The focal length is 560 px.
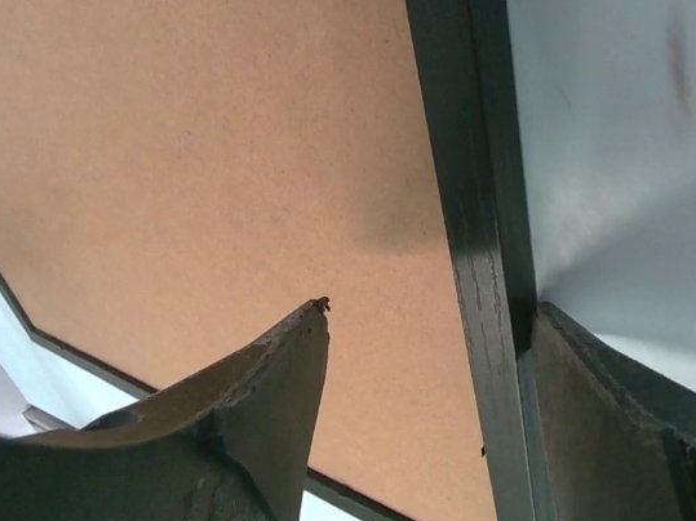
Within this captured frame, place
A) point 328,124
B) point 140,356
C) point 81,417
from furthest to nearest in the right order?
1. point 81,417
2. point 140,356
3. point 328,124

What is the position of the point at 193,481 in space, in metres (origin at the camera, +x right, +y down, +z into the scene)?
(-0.018, 0.026, 0.068)

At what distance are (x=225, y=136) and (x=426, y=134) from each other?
82 mm

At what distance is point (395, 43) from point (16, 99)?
22.9 centimetres

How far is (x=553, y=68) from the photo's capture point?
0.357 feet

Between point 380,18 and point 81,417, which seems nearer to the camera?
point 380,18

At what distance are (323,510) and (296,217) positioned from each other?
170 millimetres

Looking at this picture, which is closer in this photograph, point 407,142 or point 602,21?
point 602,21

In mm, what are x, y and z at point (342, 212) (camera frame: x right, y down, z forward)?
(-1, -15, 170)

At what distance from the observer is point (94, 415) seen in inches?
21.61

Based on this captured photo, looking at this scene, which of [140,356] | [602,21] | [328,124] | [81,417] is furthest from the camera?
[81,417]

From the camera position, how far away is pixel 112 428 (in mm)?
73

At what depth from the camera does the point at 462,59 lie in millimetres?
112

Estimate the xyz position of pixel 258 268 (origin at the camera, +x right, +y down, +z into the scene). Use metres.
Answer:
(-0.033, 0.003, 0.218)

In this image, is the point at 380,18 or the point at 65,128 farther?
the point at 65,128

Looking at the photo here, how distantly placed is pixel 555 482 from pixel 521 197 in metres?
0.063

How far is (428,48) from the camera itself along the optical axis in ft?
0.386

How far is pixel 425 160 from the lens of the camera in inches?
5.46

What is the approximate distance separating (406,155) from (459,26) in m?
0.039

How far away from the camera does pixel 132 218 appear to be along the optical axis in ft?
0.877

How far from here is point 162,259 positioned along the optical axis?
10.59 inches

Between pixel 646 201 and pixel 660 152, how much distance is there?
1.2 centimetres

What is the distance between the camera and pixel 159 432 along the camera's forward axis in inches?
2.72
